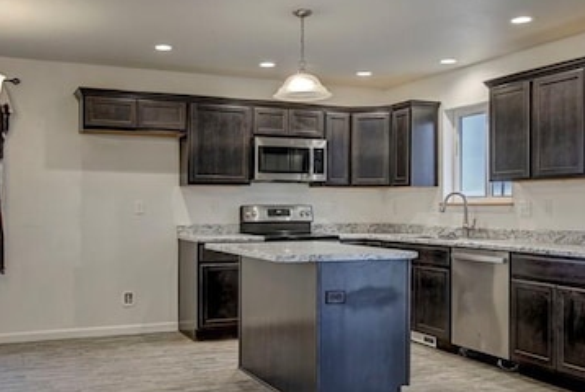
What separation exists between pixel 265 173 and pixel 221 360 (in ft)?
6.47

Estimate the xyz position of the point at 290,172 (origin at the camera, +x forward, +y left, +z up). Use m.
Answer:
(6.53, 0.03, 0.23)

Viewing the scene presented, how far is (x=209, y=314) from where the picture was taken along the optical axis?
5808mm

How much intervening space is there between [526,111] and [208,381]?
2.98 metres

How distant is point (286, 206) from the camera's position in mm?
6747

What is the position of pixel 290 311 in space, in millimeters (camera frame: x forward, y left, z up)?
(4039, 16, -690)

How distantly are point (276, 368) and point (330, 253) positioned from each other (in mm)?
920

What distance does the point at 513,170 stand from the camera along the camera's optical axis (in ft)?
16.9

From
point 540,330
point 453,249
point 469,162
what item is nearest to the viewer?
point 540,330

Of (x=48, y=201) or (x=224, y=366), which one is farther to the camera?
(x=48, y=201)

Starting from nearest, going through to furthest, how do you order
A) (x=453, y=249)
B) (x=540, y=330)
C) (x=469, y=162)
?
(x=540, y=330), (x=453, y=249), (x=469, y=162)

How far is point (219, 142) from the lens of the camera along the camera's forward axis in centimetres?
623

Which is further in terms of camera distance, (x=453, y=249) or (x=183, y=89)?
(x=183, y=89)

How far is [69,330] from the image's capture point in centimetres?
591

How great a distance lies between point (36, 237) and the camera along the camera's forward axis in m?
5.81

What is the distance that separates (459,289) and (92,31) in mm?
3341

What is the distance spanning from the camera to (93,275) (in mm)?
6031

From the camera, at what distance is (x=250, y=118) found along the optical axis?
20.9ft

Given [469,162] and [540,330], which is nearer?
[540,330]

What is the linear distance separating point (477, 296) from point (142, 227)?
3.04 metres

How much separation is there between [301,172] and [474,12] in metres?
2.55

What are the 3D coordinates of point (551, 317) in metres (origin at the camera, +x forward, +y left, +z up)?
(4.39, -1.66, -0.78)

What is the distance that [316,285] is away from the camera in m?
3.74
